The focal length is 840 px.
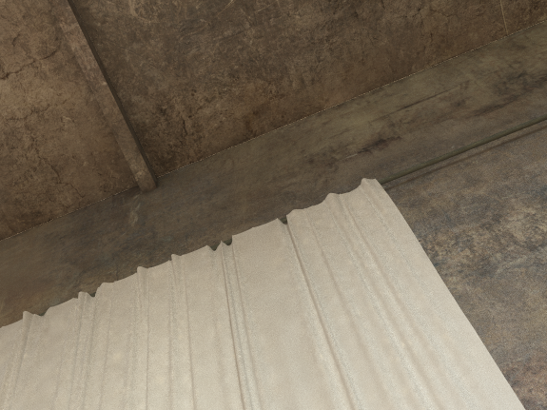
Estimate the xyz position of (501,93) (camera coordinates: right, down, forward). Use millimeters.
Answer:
(2441, -1170, 9204)

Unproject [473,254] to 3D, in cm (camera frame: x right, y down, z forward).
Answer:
(157, 39, 660)

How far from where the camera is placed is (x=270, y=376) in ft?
19.1

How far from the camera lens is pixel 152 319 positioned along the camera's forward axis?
7147 millimetres

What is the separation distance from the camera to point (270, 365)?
234 inches

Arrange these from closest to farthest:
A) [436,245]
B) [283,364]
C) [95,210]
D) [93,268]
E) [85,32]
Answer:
[283,364] → [436,245] → [93,268] → [85,32] → [95,210]

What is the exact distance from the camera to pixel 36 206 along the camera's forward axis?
425 inches

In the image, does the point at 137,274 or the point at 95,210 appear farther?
the point at 95,210

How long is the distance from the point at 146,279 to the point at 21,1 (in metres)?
3.91

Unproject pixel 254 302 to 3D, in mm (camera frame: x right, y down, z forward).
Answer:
(-156, 802, 6826)

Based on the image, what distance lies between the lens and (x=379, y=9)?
10401 mm

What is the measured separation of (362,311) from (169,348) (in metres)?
1.62

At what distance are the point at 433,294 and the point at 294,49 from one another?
5.14m

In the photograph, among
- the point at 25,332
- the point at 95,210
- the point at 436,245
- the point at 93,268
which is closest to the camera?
the point at 436,245

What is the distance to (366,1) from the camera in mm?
10346

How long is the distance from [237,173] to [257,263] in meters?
2.67

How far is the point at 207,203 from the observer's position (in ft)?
31.1

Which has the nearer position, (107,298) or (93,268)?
(107,298)

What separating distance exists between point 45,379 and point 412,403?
3.39 metres

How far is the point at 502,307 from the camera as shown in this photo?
585cm

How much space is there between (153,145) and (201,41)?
4.58ft

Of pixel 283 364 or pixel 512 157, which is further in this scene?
pixel 512 157

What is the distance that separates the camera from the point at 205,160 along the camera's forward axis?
10.8 metres
